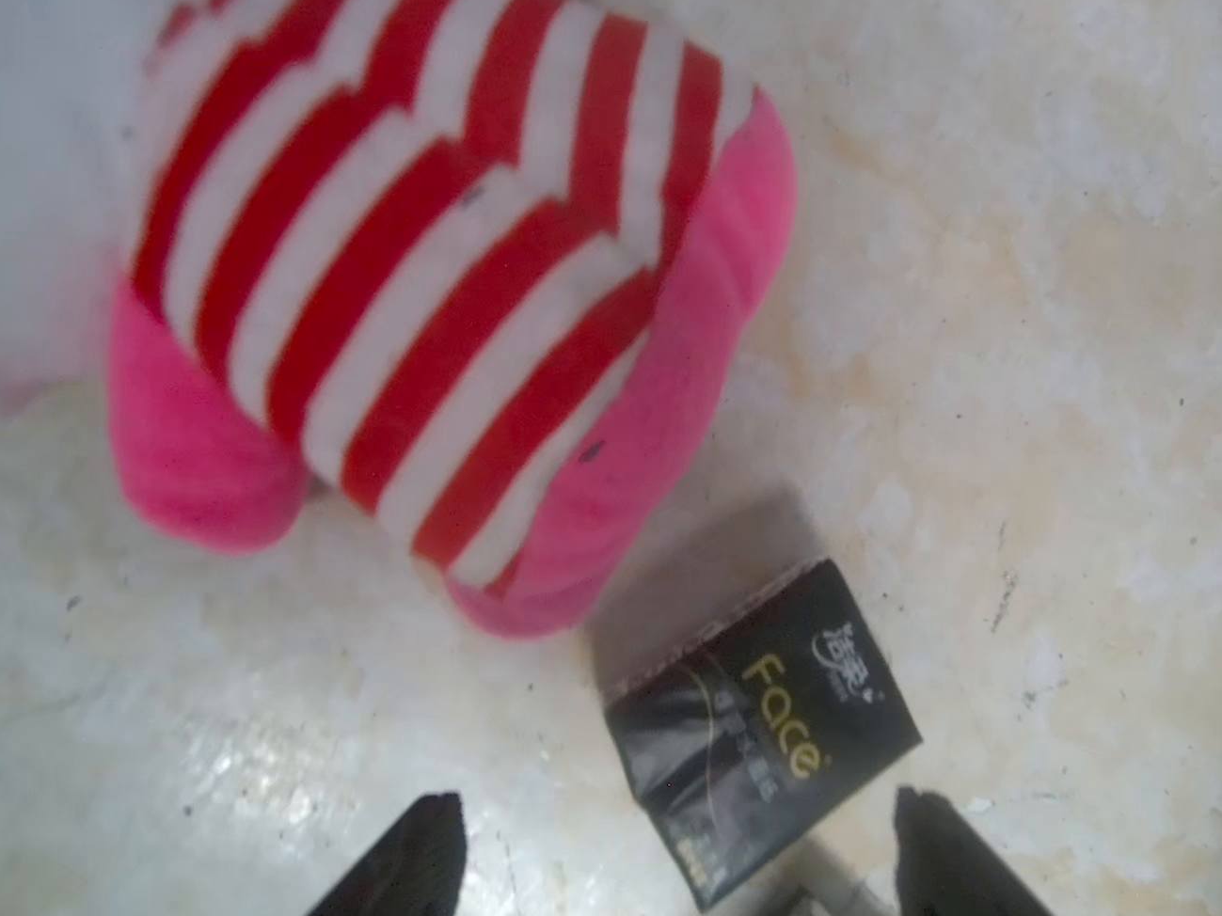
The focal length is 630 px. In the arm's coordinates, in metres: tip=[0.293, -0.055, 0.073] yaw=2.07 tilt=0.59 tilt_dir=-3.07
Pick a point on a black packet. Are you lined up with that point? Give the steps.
Black packet: at (772, 720)
Going straight down, the gripper lands at: (643, 736)
Error right in the image ≈ 0.027 m
Error up in the image ≈ 0.002 m
Image right, in the arm's axes = (cos(yaw), sin(yaw)) = (cos(2.07), sin(2.07)) = (-0.479, 0.878)
Image up, in the arm's axes = (-sin(yaw), cos(yaw)) = (-0.878, -0.479)
Move = error right × image right + error up × image up = 0.027 × (-0.479, 0.878) + 0.002 × (-0.878, -0.479) = (-0.015, 0.023) m
Goal = tip + move = (0.293, -0.055) + (-0.015, 0.023) = (0.278, -0.032) m
Length of the move = √((-0.015)² + 0.023²) = 0.027 m
Lined up (within 0.02 m)? 0.027 ≥ 0.02, so no
